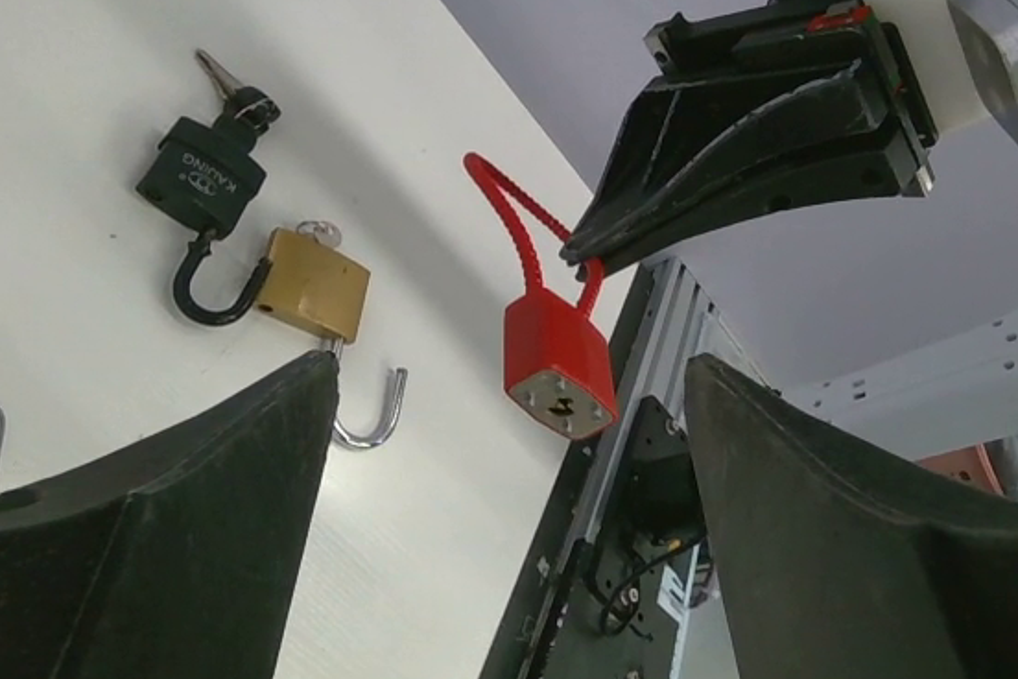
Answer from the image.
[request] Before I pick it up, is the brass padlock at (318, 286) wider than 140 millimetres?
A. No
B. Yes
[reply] A
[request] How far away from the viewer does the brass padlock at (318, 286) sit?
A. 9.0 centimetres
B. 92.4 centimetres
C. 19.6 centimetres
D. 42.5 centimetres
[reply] D
